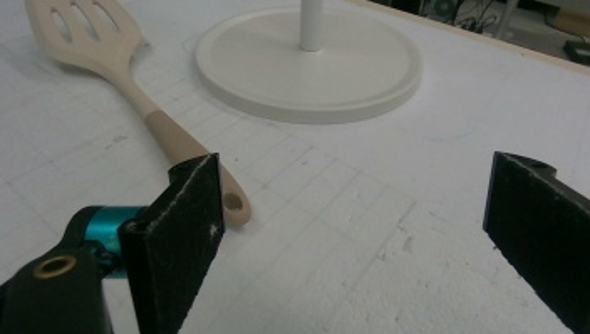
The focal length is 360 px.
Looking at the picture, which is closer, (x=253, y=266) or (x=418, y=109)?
(x=253, y=266)

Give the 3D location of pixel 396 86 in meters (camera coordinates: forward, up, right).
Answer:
(0.286, 0.064, 0.081)

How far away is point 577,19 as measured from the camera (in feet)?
6.352

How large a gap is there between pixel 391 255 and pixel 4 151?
0.816ft

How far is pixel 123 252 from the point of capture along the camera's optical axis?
0.215ft

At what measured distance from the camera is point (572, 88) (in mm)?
312

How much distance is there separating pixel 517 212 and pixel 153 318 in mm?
83

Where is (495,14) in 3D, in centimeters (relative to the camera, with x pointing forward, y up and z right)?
(206.1, 90.3, 118.5)

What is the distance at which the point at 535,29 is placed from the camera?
6.714ft

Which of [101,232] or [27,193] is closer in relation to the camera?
[101,232]

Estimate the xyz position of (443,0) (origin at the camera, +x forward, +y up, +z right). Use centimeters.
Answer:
(151.0, 71.3, 63.7)

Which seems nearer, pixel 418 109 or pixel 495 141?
pixel 495 141

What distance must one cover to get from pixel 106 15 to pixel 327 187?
0.911 ft

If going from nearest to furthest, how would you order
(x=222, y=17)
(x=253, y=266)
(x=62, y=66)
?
(x=253, y=266) < (x=62, y=66) < (x=222, y=17)

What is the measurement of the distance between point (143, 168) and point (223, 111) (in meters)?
0.075

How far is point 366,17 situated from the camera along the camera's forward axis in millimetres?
392

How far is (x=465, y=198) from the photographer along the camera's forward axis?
0.703 feet

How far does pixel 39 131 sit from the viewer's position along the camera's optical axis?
10.12 inches

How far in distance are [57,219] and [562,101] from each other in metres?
0.377

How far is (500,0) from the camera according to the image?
2278 mm

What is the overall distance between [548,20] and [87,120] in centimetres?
264.5

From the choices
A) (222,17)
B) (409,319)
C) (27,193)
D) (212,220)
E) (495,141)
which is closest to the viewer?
(212,220)

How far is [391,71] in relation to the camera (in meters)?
0.302
